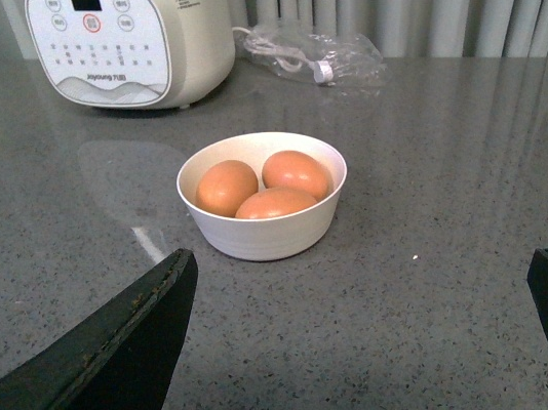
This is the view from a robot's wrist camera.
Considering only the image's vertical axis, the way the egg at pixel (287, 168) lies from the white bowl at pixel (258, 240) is up.
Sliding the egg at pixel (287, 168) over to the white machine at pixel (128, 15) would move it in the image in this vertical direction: up.
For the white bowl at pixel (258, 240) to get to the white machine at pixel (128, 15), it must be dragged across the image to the left.
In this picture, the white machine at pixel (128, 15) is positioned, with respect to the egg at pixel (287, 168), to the left.
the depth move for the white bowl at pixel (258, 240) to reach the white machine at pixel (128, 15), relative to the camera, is farther
